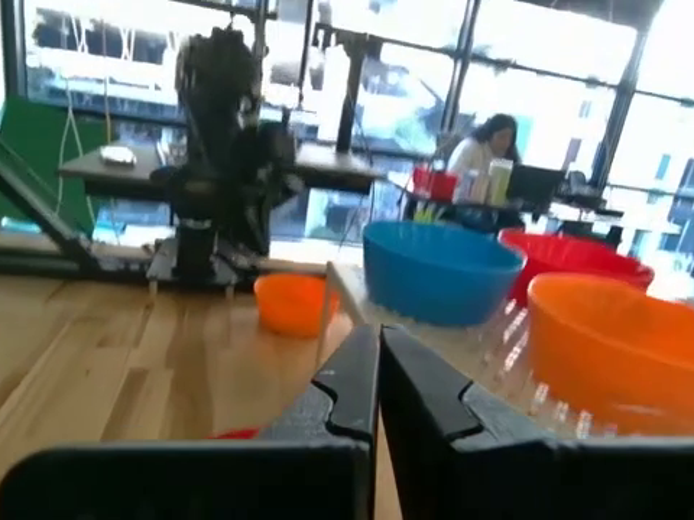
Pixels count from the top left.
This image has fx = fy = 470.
Depth to the spot at [579, 153], please. The spot at [579, 153] sits about 3.68 metres away.
Depth to the spot at [120, 184], please. The spot at [120, 184] sits about 1.07 metres away.
Depth to the spot at [230, 415], please. The spot at [230, 415] sits about 0.43 metres away.
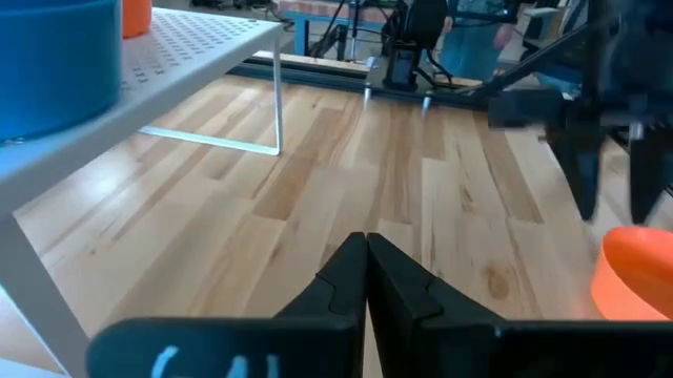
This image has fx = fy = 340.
Depth to the spot at [160, 49], please. The spot at [160, 49] sits about 0.26 metres away.
Depth to the spot at [493, 237], please. The spot at [493, 237] sits about 0.35 metres away.
Depth to the spot at [218, 22], please. The spot at [218, 22] sits about 0.36 metres away.
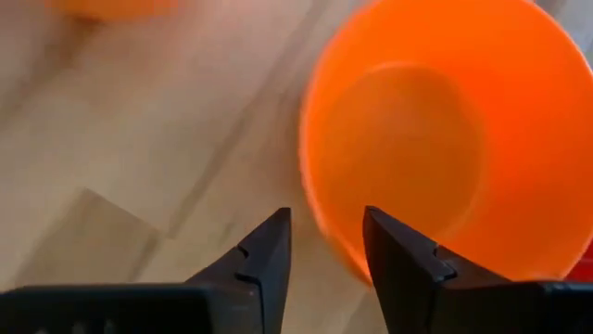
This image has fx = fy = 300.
Depth to the spot at [12, 155], please. The spot at [12, 155] sits about 0.11 metres away.
Depth to the spot at [534, 284], please. The spot at [534, 284] sits about 0.04 metres away.
Depth to the spot at [93, 44], please. The spot at [93, 44] sits about 0.12 metres away.
